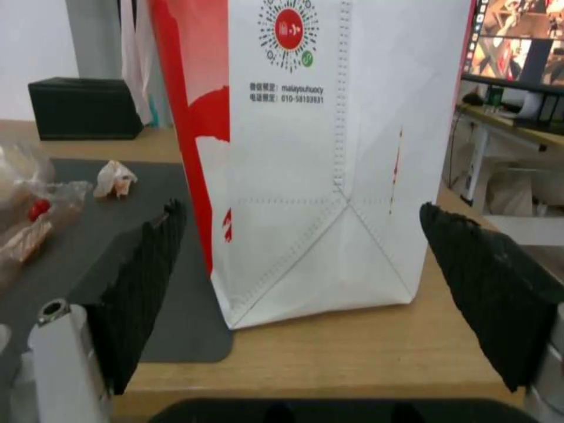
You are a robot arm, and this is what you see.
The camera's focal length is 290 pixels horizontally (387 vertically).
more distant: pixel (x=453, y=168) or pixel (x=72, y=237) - pixel (x=453, y=168)
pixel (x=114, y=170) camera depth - 45.0 centimeters
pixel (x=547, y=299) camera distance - 7.2 centimeters
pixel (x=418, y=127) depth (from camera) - 24.2 centimeters
